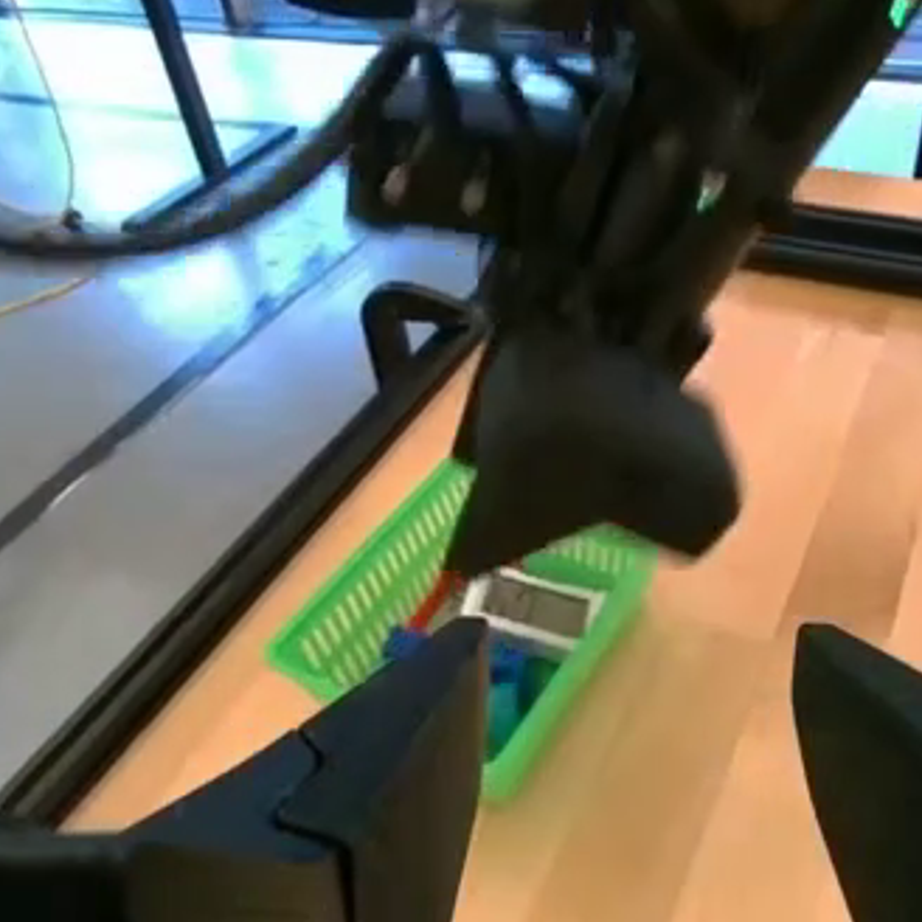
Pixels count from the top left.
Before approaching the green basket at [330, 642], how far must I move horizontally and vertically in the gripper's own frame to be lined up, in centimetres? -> Move the gripper 10.6 cm to the left and 13.2 cm down.
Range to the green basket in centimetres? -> Roughly 38.5 cm from the viewpoint.
